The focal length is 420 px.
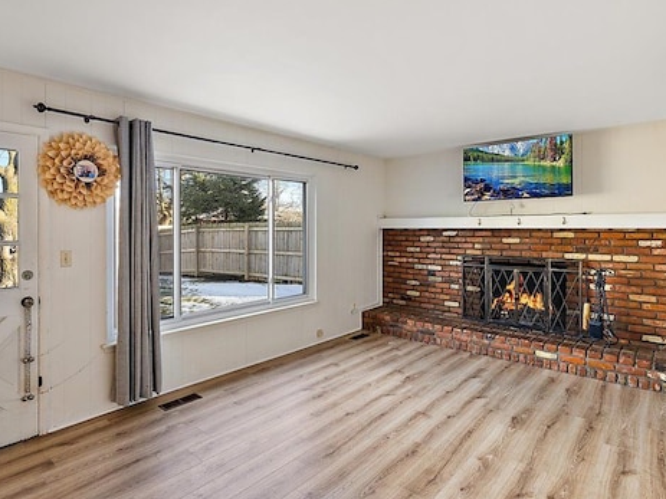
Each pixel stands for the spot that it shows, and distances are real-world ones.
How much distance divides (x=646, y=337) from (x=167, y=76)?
4730mm

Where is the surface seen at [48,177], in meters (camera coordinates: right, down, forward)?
(-1.88, -0.47, 2.60)

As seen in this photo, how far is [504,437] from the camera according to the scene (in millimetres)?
2806

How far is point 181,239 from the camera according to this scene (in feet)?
11.6

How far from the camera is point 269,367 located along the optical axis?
405cm

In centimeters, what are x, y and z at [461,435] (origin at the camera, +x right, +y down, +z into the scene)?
(82, 120, 282)

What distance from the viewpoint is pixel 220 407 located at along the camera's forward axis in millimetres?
3153

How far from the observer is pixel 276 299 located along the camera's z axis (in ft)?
14.8

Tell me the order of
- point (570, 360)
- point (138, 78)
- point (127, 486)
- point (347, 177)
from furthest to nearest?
point (347, 177) > point (570, 360) > point (138, 78) > point (127, 486)

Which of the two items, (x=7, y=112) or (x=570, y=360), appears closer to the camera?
(x=7, y=112)

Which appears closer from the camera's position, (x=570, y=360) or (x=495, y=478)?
(x=495, y=478)

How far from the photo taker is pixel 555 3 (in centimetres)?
190

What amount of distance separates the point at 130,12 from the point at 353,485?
8.51ft

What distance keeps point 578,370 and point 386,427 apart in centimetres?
221

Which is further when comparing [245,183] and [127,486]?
[245,183]

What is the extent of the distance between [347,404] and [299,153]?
262cm

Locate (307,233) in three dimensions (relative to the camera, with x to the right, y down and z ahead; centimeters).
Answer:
(-31, -19, 478)

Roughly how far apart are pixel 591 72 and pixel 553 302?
260 cm

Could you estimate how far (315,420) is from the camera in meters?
2.97

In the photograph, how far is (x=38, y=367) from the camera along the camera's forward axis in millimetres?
2636

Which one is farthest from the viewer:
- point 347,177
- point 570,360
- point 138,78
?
point 347,177

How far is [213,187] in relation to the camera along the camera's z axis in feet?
12.5

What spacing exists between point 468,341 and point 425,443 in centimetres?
216
